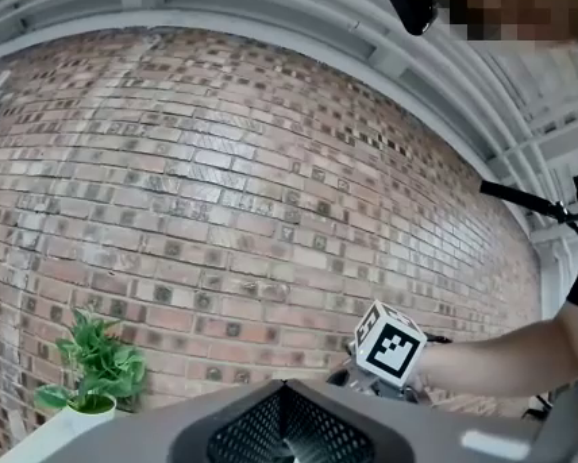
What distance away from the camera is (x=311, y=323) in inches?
21.68

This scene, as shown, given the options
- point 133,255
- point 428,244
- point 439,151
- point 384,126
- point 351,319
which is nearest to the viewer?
point 133,255

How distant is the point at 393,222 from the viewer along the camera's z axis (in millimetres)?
775

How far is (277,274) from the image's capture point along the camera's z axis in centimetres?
56.1

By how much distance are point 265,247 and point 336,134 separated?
56.2cm

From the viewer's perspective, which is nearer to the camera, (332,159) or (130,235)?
(130,235)

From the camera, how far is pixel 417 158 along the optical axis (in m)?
0.977

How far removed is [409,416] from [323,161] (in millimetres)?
762

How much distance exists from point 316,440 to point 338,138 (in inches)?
35.28

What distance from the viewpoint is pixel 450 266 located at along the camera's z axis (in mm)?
850

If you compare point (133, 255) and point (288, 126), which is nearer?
point (133, 255)

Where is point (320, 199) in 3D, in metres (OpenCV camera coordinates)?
(0.105, -0.109, 0.685)

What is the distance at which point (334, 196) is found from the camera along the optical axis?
0.707m

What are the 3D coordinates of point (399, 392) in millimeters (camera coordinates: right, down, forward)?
(140, 188, 184)

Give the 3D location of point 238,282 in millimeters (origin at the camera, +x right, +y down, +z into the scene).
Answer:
(-135, 135, 519)

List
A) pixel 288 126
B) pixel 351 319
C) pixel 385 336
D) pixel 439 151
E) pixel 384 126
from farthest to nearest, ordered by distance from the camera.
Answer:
1. pixel 439 151
2. pixel 384 126
3. pixel 288 126
4. pixel 351 319
5. pixel 385 336

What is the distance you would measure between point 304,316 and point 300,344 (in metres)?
0.084

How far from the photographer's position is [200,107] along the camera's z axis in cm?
65.0

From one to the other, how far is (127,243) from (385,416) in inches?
24.14

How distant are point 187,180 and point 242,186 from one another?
6.41 inches

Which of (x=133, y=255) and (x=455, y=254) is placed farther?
(x=455, y=254)

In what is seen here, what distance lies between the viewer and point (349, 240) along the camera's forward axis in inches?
26.59

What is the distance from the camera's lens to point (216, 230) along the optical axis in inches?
21.34
